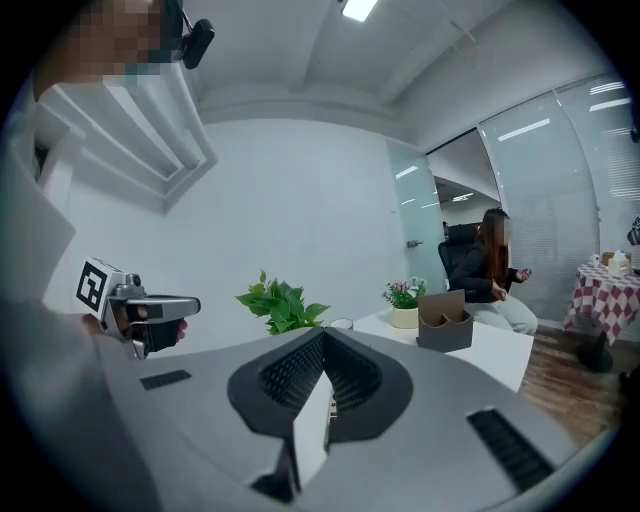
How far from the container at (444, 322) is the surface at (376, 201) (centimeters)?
Somewhere around 144.6 centimeters.
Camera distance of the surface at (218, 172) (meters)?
Roughly 1.080 meters from the viewpoint.
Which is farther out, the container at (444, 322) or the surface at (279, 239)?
That's the surface at (279, 239).
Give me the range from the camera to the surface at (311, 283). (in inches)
It's about 52.7 inches away.
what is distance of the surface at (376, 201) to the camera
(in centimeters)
154.7 centimeters.
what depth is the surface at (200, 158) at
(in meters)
About 1.015 meters from the camera.
